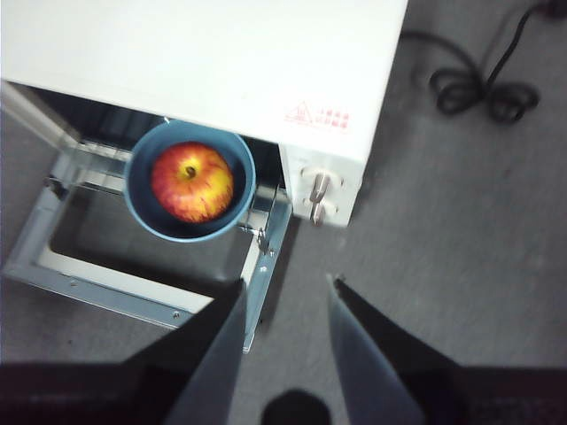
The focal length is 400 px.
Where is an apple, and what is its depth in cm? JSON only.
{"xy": [191, 176], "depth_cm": 35.5}
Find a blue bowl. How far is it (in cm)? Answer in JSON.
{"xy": [144, 207], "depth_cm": 36.6}
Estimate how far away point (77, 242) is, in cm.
49.1
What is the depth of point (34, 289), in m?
0.476
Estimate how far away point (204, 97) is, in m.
0.272
